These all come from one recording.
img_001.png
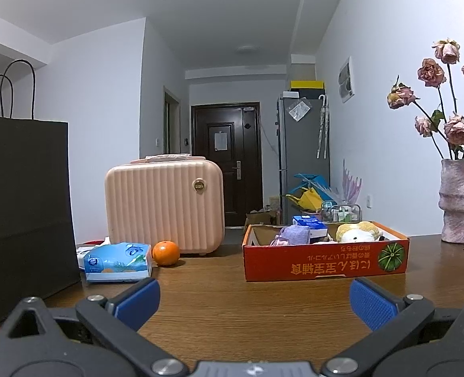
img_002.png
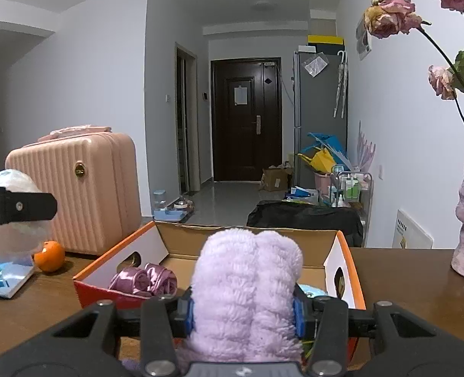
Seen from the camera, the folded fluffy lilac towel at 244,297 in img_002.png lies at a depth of ten centimetres.
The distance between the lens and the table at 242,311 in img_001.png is forty-two centimetres.
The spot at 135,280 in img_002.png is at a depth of thirty centimetres.
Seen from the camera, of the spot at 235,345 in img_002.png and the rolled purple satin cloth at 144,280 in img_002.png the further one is the rolled purple satin cloth at 144,280 in img_002.png.
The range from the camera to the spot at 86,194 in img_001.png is two hundred ninety-six centimetres.
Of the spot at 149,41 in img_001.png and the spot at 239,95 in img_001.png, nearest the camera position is the spot at 149,41 in img_001.png.
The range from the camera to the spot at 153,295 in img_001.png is thirteen centimetres.
